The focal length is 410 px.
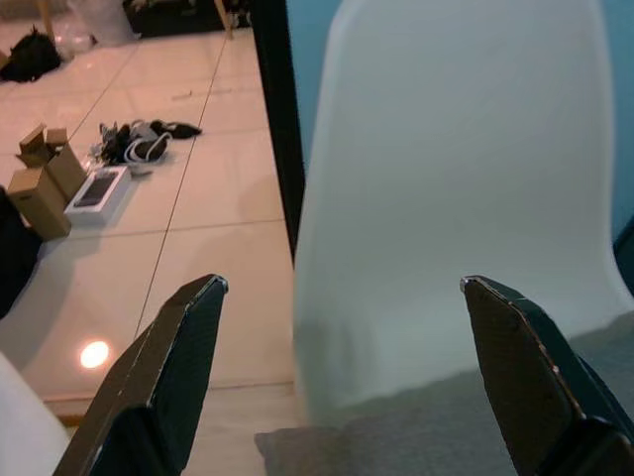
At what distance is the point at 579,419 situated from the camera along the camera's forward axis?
0.209 feet

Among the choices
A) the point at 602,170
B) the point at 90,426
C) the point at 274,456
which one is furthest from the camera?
the point at 602,170

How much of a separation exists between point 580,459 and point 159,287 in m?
1.097

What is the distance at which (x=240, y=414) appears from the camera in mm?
836

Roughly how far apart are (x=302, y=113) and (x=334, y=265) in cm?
14.7

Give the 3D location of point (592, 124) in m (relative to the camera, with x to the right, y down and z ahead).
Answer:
(0.252, -0.105, 0.367)

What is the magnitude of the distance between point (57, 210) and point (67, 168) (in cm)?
15.0

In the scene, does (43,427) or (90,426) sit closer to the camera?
(90,426)

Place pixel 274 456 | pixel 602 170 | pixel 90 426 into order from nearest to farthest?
pixel 90 426 → pixel 274 456 → pixel 602 170

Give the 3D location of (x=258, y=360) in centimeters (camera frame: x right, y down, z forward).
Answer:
(-13.2, 27.0, 90.4)

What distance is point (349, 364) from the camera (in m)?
0.412

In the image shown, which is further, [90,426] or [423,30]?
[423,30]

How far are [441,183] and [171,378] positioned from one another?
34.2cm

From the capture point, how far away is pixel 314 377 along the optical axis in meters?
0.410

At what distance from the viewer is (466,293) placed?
11.1cm

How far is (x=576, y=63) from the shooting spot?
33.8cm

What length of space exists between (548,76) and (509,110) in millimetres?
40

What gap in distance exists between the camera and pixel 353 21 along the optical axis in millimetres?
309

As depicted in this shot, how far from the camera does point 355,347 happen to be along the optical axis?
0.421 metres

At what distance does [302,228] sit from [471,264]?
185 mm

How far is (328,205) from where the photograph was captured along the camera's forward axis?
36.9cm

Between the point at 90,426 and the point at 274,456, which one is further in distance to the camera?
the point at 274,456

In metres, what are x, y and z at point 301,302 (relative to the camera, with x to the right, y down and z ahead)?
(-0.016, 0.065, 0.414)
